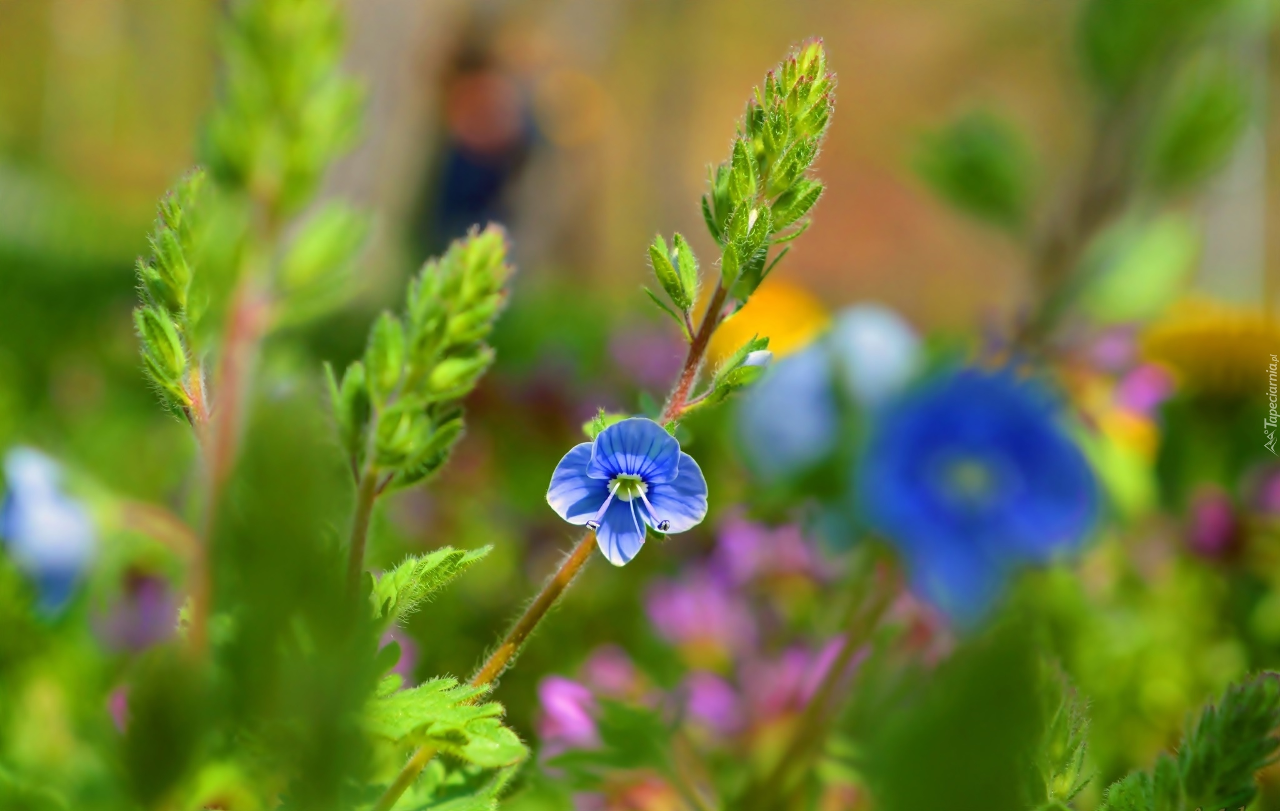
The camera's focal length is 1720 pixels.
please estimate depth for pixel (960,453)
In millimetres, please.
I'd estimate 95 mm.

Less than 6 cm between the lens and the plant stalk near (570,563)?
no

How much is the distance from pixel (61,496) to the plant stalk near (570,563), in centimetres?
That's roughly 3.2 cm.

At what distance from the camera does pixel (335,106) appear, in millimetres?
It's roughly 91 mm from the lens.

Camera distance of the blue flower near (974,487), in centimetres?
About 9.5 cm.

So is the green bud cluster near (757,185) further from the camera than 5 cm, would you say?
yes

